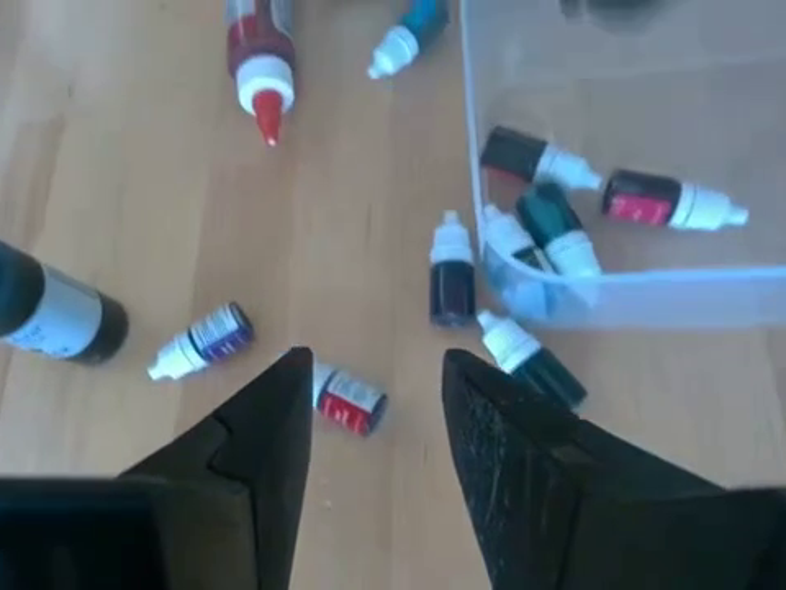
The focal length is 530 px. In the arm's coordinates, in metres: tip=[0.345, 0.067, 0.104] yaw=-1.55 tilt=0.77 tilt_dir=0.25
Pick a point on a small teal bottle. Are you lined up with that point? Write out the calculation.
Small teal bottle: at (413, 35)
Where the gripper would land if lowered straight down: (417, 446)
Gap right in the picture ≈ 0.011 m
Gap up in the picture ≈ 0.188 m
Picture right, in the arm's axes = (cos(yaw), sin(yaw)) = (cos(-1.55), sin(-1.55)) = (0.021, -1.000)
Picture up, in the arm's axes = (-sin(yaw), cos(yaw)) = (1.000, 0.021)
Move = gap right × picture right + gap up × picture up = 0.011 × (0.021, -1.000) + 0.188 × (1.000, 0.021) = (0.188, -0.007) m
Target = tip + move = (0.345, 0.067) + (0.188, -0.007) = (0.533, 0.060) m
Distance to move = √(0.188² + (-0.007)²) = 0.188 m
Lined up (within 0.02 m)? 0.188 ≥ 0.02, so no
